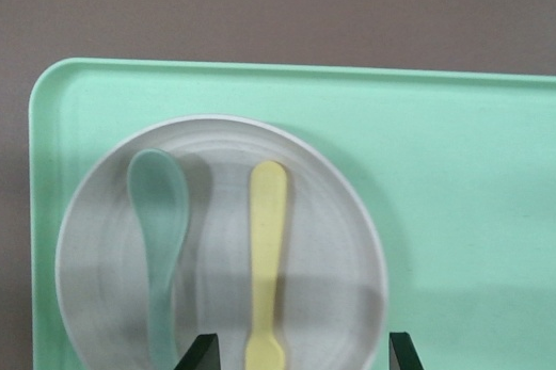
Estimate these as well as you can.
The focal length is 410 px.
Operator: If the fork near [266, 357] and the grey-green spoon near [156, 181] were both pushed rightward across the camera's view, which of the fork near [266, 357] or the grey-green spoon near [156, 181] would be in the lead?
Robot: the fork
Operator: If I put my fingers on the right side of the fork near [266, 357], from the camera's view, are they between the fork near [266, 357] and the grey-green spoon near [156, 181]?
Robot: no
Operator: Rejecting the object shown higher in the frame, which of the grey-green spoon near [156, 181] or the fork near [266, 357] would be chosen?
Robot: the fork
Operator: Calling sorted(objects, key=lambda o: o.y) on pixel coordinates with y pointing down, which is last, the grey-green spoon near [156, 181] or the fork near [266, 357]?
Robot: the fork
